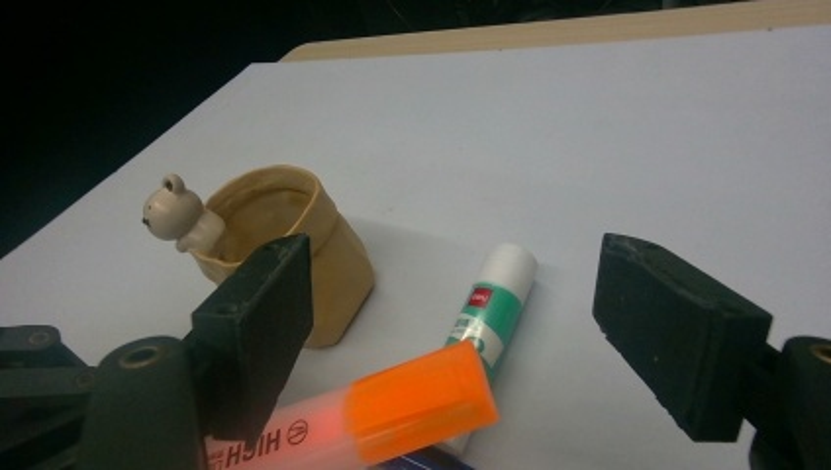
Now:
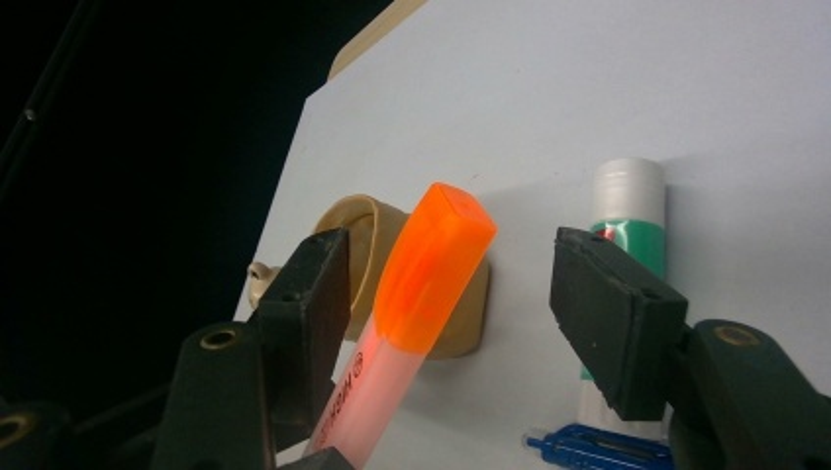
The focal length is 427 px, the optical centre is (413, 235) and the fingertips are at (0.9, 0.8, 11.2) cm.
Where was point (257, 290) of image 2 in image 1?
[163, 205]
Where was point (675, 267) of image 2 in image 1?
[518, 338]
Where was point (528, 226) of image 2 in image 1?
[420, 268]
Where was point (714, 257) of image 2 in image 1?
[545, 341]
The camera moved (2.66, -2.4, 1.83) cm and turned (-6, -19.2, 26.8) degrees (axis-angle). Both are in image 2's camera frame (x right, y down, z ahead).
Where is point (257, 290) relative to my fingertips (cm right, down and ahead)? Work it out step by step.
Match in image 1: (163, 205)
Lens distortion: small
With the camera's turn undone = (163, 205) rotated by (6, 19.2, -26.8) degrees = (326, 239)
Parallax in x = 326 - 257 = 69 px
Pixels from centre = 326 - 413 = -87 px
Depth = (focal length × move right - pixels from centre × move ahead) / parallax = (427 × 2.66 - (-87) × 1.83) / 69 = (1135.82 - (-159.21)) / 69 = 1295.03 / 69 = 18.8 cm
Right of the camera = (x - centre x) × depth / focal length = (257 - 413) × 18.8 / 427 = -6.9 cm
Down from the camera = (y - centre y) × depth / focal length = (290 - 235) × 18.8 / 427 = 2.4 cm
From the fingertips = (right, down, depth) - fingertips = (-6.9, 2.4, 18.8) - (0.9, 0.8, 11.2) = (-7.8, 1.6, 7.6) cm
Between the fingers? no
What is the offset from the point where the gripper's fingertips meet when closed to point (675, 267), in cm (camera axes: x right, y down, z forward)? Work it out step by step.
Match in image 1: (518, 338)
Lens distortion: small
With the camera's turn undone = (518, 338) rotated by (6, 19.2, -26.8) degrees = (715, 203)
Parallax in y = 203 - 267 = -64 px
Pixels from centre = 203 - 235 = -32 px
Depth = (focal length × move down - pixels from centre × move ahead) / parallax = (427 × (-2.4) - (-32) × 1.83) / (-64) = (-1024.8 - (-58.56)) / (-64) = -966.24 / (-64) = 15.1 cm
Right of the camera = (x - centre x) × depth / focal length = (675 - 413) × 15.1 / 427 = 9.3 cm
Down from the camera = (y - centre y) × depth / focal length = (267 - 235) × 15.1 / 427 = 1.1 cm
From the fingertips = (right, down, depth) - fingertips = (9.3, 1.1, 15.1) - (0.9, 0.8, 11.2) = (8.4, 0.3, 3.9) cm
Between the fingers? no
